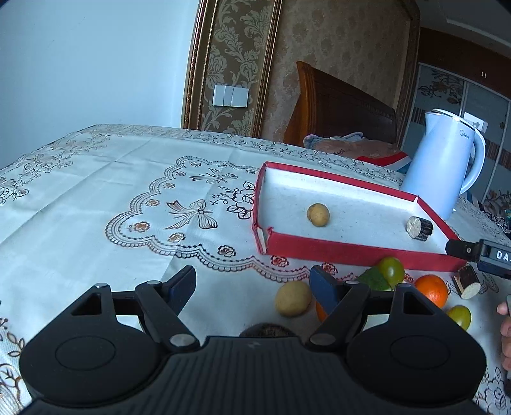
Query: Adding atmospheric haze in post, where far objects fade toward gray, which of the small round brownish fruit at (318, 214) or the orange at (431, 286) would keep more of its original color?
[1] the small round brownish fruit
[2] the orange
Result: 2
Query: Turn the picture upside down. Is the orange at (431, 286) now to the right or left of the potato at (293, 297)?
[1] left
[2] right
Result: 1
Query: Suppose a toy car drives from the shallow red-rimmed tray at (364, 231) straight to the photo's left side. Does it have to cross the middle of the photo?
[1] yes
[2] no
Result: 1
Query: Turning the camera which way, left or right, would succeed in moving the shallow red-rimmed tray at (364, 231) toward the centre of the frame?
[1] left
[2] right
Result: 2
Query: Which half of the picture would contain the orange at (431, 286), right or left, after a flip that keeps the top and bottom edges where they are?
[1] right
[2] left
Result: 2
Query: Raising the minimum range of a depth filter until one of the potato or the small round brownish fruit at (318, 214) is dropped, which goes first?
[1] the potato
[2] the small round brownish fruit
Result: 1
